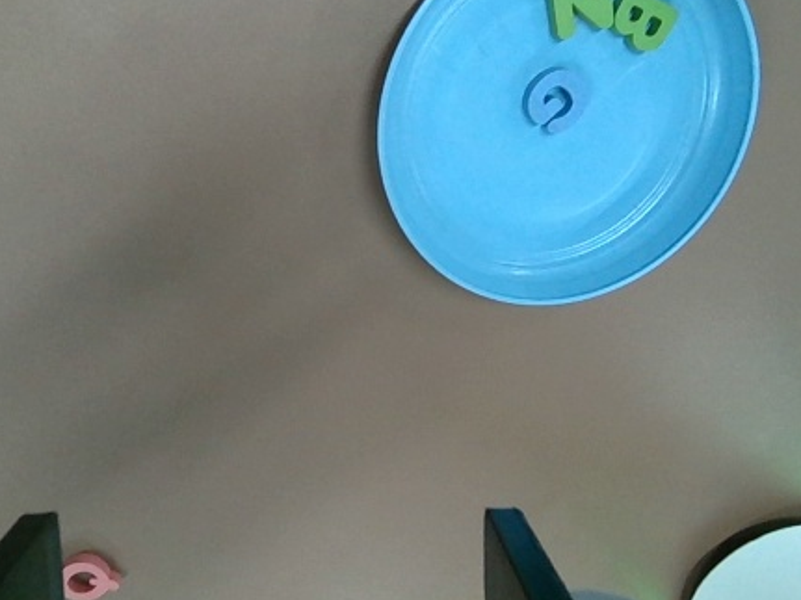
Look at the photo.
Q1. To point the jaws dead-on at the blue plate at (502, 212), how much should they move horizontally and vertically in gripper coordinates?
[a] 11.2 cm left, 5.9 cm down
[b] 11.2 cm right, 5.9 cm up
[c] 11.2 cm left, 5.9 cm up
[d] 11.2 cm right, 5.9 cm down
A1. b

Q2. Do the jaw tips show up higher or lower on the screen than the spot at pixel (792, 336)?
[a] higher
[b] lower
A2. b

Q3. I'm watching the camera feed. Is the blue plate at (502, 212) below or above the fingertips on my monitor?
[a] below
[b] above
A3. b

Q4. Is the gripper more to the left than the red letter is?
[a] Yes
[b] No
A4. b

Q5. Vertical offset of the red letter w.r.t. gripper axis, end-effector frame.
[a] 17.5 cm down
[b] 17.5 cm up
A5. a

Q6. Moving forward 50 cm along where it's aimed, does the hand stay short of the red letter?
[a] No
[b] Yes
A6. a

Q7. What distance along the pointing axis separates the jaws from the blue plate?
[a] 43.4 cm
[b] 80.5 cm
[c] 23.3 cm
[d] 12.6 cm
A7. c

